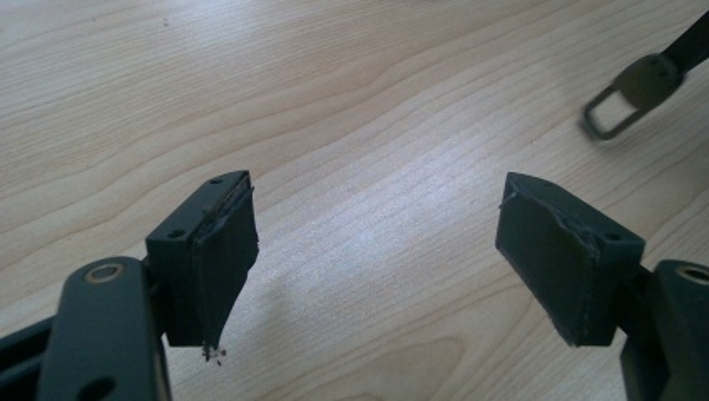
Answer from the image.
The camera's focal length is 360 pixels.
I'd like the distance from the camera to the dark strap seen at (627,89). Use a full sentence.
Judging by eye, the dark strap seen at (627,89) is 15.8 centimeters from the camera.
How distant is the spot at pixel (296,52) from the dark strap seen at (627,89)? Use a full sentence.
Measured in 3D, the distance from the dark strap seen at (627,89) to the spot at pixel (296,52) is 15.7 centimeters.
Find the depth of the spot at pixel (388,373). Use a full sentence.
The spot at pixel (388,373) appears at a camera distance of 12.9 centimeters.
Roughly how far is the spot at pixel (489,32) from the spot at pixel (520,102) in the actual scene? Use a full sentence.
The spot at pixel (489,32) and the spot at pixel (520,102) sit about 5.3 centimeters from each other.
